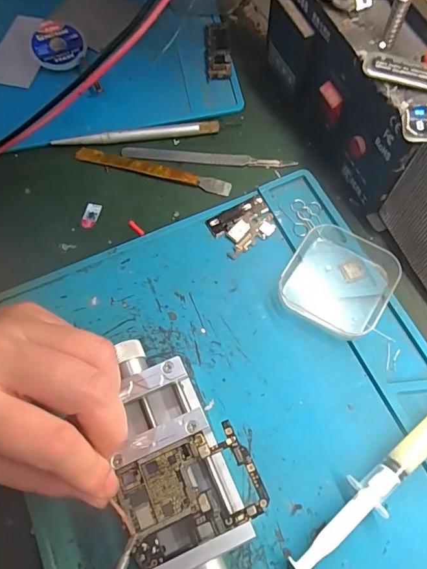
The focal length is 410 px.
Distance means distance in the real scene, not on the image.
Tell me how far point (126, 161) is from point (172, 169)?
36mm

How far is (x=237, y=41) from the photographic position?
36.2cm

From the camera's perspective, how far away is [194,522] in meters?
0.19

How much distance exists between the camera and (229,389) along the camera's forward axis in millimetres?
242

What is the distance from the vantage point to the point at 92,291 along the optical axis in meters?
0.27

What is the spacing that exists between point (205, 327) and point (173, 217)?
8.7 cm

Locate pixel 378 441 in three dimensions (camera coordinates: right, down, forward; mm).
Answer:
(94, 89, 224)

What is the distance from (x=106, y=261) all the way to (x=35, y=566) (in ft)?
0.60

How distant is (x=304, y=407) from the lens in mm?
236

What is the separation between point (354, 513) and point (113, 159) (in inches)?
11.12

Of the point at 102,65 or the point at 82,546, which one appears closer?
the point at 82,546

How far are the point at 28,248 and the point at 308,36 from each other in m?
0.23

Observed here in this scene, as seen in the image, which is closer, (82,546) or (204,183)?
(82,546)

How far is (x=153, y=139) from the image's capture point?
324mm

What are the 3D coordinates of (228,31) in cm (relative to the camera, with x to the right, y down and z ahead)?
(1.3, -21.3, 36.5)

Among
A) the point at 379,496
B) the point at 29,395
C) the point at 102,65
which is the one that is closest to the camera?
the point at 29,395

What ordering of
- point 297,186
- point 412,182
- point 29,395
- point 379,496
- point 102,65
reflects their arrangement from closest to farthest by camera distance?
point 29,395, point 379,496, point 412,182, point 102,65, point 297,186

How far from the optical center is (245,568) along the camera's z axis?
0.660 ft

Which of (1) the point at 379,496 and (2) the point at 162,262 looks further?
(2) the point at 162,262

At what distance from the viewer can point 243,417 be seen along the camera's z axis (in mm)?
234

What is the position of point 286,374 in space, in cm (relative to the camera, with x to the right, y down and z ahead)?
(4.5, 5.6, 24.5)

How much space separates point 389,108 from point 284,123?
121 millimetres

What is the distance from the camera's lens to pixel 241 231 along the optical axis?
0.28m
